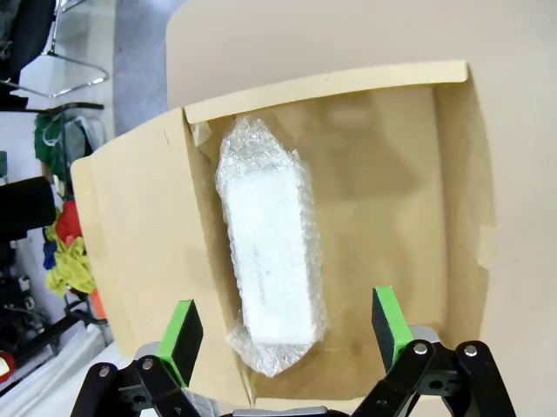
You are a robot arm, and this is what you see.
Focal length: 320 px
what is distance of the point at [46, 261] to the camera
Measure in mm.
Maybe 1211 mm.

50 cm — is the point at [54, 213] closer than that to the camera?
Nope.

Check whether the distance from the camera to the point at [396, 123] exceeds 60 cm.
Nope.

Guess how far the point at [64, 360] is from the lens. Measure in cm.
It's roughly 120.6 cm from the lens.

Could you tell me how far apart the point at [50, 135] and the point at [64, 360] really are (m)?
About 1.107 m, straight-line.

